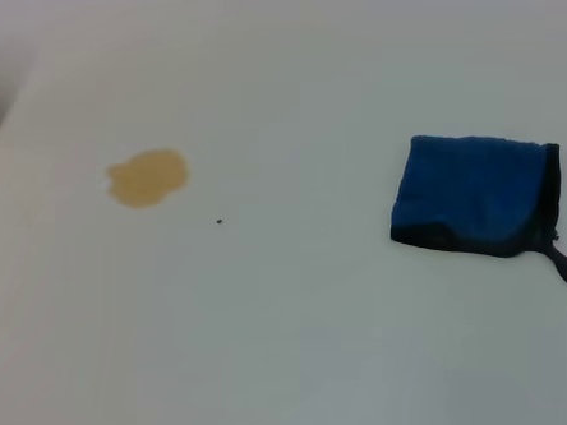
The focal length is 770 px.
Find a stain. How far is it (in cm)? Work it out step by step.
Position in the image: (150, 178)
Edges: (111, 194), (185, 162)
Apparent size = √((185 - 111)² + (194 - 162)²) = 81 px
Physical size ≈ 6.3 cm
Distance = focal length × physical size / apparent size = 770 × 6.3 / 81 = 59.9 cm
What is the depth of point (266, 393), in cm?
52.1
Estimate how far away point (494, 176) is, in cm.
60.4
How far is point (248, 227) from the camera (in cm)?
59.5
